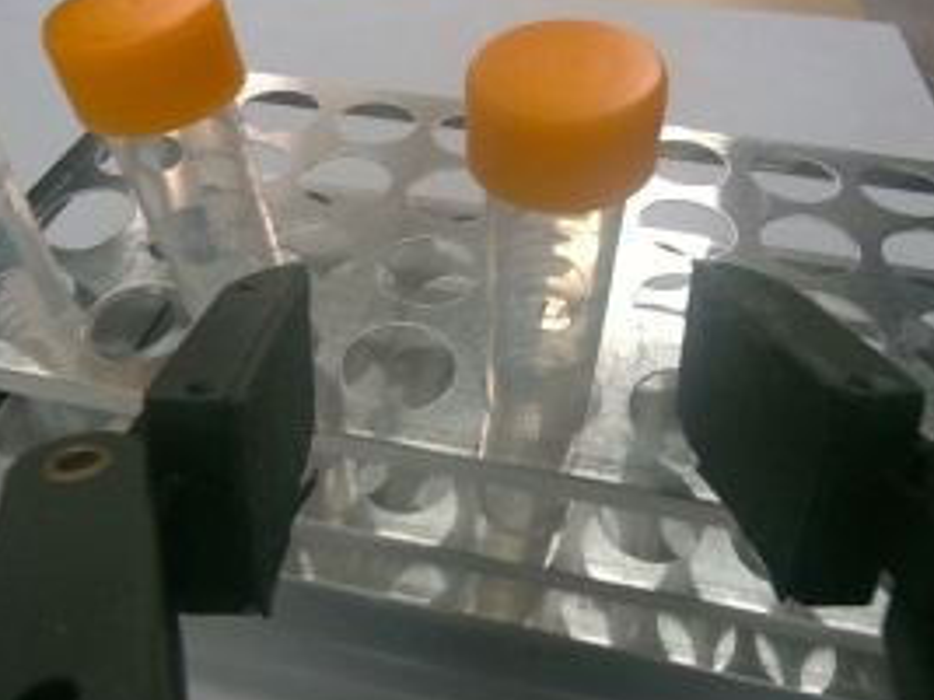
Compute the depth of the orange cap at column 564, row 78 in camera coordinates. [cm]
The camera is 7.6 cm from the orange cap at column 564, row 78.

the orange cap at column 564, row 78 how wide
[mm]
It measures about 20 mm.

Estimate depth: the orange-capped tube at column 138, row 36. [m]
Roughly 0.082 m.

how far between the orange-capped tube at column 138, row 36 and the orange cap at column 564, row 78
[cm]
Around 4.6 cm.

